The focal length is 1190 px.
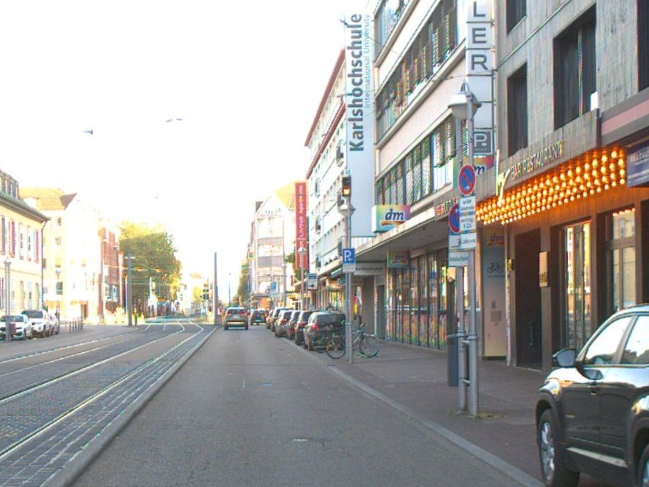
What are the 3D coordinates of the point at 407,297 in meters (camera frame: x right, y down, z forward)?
(3.32, 2.07, 48.02)

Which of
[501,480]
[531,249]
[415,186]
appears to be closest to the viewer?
[501,480]

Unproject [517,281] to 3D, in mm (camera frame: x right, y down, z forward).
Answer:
(4617, 881, 28790)

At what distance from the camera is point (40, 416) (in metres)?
16.0

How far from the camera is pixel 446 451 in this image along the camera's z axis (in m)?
13.0

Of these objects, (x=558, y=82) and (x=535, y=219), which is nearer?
(x=558, y=82)

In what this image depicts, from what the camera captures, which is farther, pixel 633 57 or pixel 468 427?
pixel 633 57

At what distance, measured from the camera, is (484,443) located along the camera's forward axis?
13549 millimetres

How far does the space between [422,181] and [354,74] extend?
14631 mm

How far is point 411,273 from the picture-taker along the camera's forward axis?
45851 millimetres

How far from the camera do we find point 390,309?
2054 inches

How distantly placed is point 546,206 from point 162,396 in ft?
30.9

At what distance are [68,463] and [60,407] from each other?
6824 mm

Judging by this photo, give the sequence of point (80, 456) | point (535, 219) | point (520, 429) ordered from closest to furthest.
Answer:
point (80, 456) → point (520, 429) → point (535, 219)

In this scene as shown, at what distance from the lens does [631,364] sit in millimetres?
8543

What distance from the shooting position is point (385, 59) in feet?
176

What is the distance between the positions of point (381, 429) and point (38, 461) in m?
5.32

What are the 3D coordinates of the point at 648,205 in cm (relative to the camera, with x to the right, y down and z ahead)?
(535, -60, 1999)

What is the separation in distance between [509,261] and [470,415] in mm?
13225

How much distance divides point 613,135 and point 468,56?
14917 mm

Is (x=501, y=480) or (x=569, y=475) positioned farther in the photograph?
(x=501, y=480)

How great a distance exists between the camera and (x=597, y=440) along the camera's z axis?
357 inches

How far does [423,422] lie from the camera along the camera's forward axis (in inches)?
639
